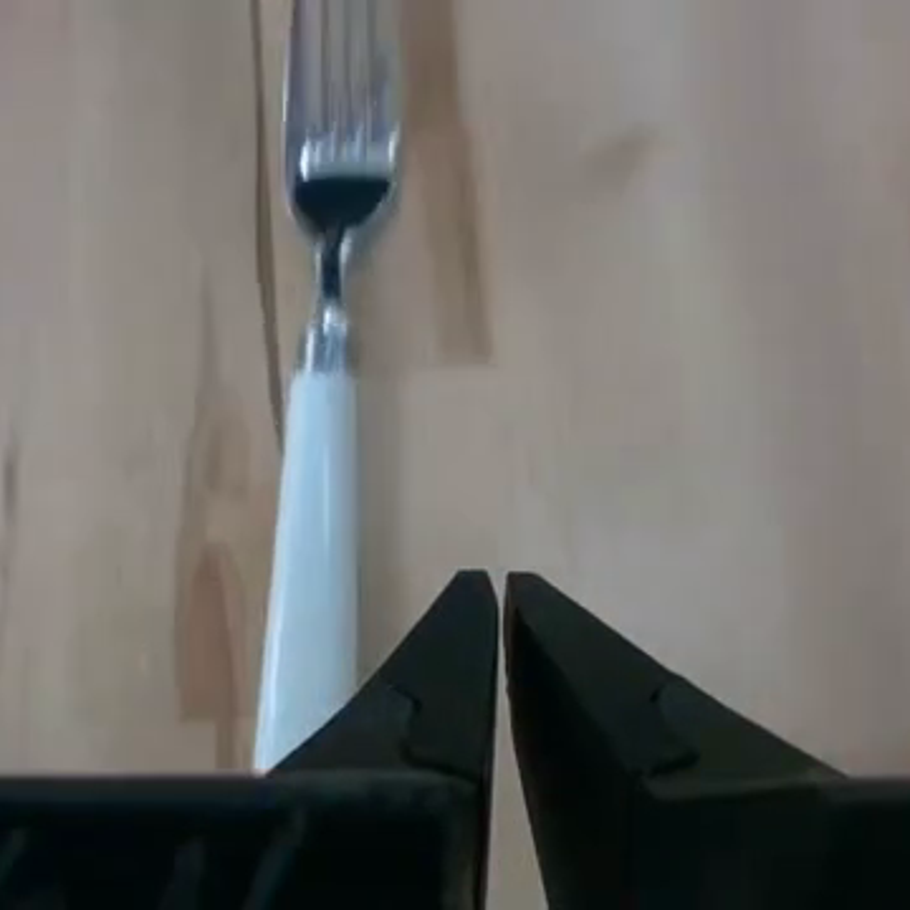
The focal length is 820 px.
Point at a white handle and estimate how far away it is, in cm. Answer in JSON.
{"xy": [307, 678], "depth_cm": 14.7}
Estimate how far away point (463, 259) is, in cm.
16.9
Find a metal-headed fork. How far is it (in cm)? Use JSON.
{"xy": [342, 102], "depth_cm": 17.9}
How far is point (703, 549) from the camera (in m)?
0.154
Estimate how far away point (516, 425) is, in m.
0.161
